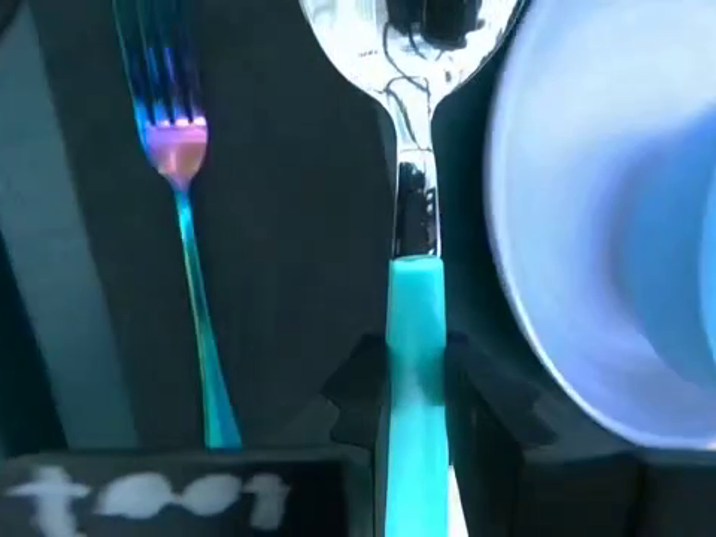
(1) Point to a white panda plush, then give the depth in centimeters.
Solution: I can't find the white panda plush in this picture.
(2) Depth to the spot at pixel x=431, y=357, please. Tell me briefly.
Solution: It's about 9.7 cm away.
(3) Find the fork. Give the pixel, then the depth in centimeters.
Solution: x=187, y=224, 19.5 cm
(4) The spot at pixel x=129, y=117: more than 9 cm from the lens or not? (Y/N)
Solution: Y
